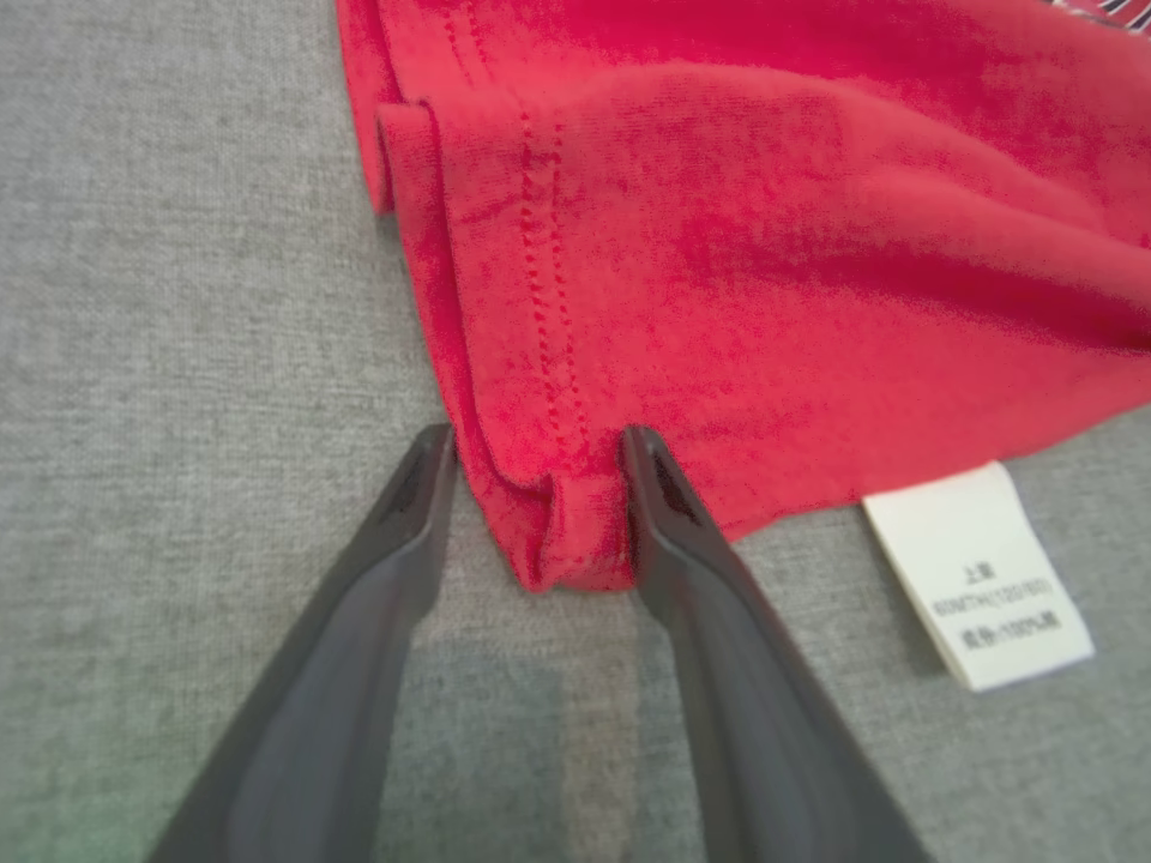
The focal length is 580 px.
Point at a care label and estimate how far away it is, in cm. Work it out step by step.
Pixel: (982, 574)
Opposite edges: (930, 484), (1030, 677)
Size in the image = √((1030 − 930)² + (677 − 484)²) = 217 px
Actual size ≈ 3.3 cm
Distance = focal length × actual size / size in the image = 580 × 3.3 / 217 = 8.8 cm
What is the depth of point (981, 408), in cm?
10.9
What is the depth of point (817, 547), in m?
0.096
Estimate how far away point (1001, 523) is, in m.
0.101
